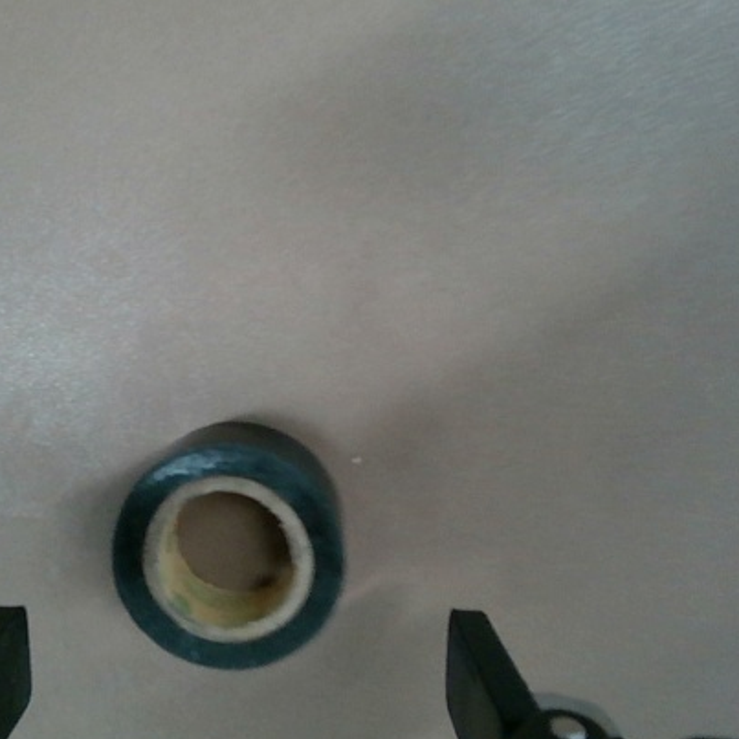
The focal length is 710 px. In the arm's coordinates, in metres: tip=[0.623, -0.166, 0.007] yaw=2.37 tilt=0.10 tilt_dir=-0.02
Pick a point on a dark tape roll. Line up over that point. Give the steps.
Dark tape roll: at (231, 545)
Where the gripper would land: (238, 656)
Gap right in the image ~ -0.002 m
Gap up in the image ~ 0.024 m
Image right, in the arm's axes = (cos(yaw), sin(yaw)) = (cos(2.37), sin(2.37)) = (-0.717, 0.697)
Image up, in the arm's axes = (-sin(yaw), cos(yaw)) = (-0.697, -0.717)
Move = gap right * image right + gap up * image up = -0.002 * (-0.717, 0.697) + 0.024 * (-0.697, -0.717) = (-0.015, -0.019) m
Goal = tip + move = (0.623, -0.166) + (-0.015, -0.019) = (0.608, -0.185) m
Distance to move = sqrt((-0.015)**2 + (-0.019)**2) = 0.024 m
Lined up already (within 0.02 m)? 0.024 >= 0.02, so no
